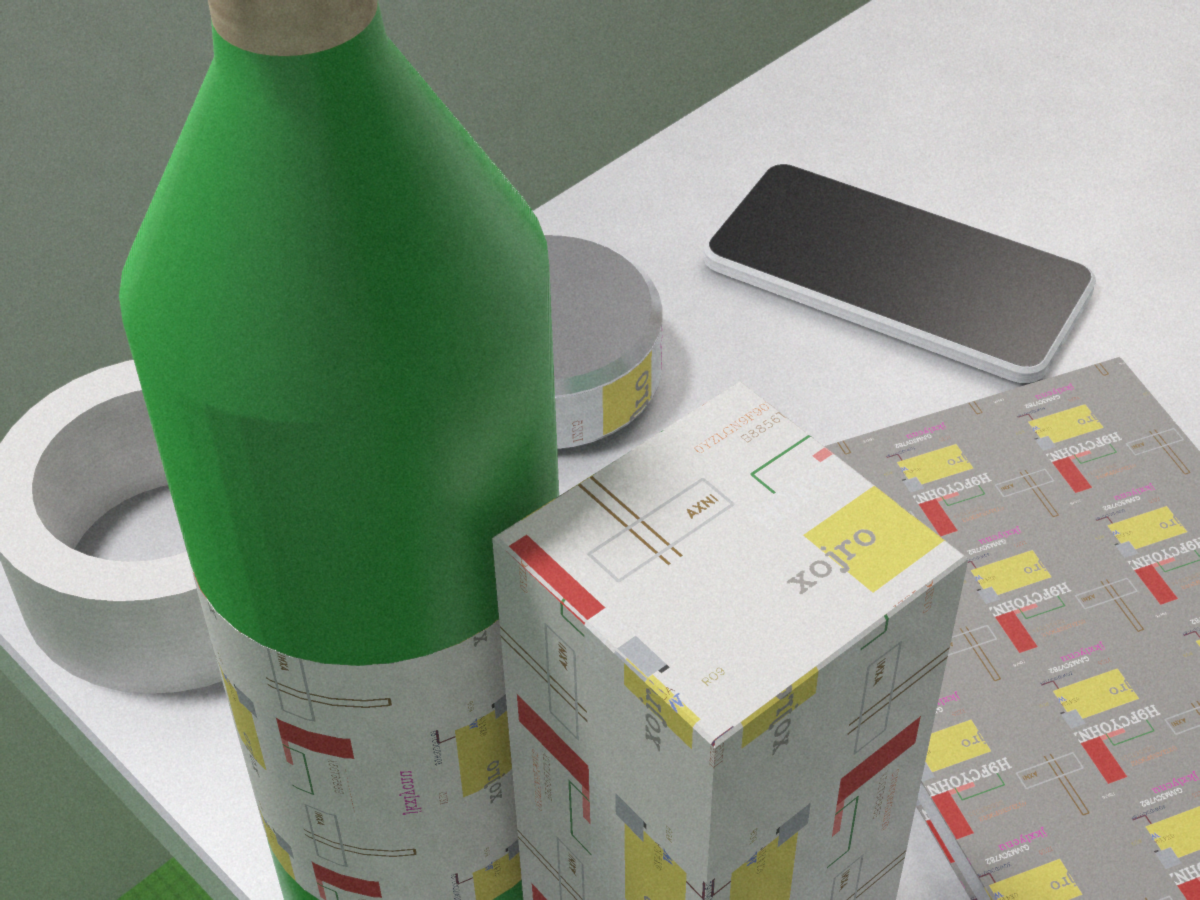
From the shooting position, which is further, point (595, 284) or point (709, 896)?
point (595, 284)

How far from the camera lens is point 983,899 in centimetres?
52.8

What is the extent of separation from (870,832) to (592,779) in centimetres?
7.4

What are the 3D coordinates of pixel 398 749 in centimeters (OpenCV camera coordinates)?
(-4.7, 7.0, 42.8)

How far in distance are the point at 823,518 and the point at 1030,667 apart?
8.52 inches

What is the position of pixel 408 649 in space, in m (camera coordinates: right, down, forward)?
(-0.042, 0.044, 0.401)

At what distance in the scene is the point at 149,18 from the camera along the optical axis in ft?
3.223

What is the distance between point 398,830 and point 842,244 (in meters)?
0.351

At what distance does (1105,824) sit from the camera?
0.534 m

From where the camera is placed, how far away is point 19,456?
1.947 ft

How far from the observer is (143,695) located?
587 mm

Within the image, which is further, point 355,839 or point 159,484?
point 159,484

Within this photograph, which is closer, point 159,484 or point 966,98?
point 159,484

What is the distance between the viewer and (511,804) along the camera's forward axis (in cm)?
46.6

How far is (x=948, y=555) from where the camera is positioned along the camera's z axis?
375mm

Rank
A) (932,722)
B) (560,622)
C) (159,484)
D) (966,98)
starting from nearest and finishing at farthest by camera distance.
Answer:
(560,622) → (932,722) → (159,484) → (966,98)

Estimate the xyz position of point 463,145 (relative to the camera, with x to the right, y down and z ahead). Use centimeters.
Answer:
(-2.7, -5.9, 35.6)

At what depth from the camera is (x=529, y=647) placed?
395 millimetres

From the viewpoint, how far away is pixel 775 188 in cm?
74.4

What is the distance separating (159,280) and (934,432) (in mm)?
354

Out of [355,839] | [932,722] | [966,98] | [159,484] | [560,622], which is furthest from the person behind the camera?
[966,98]

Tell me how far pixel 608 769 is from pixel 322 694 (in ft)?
0.225

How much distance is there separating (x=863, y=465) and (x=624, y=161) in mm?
205
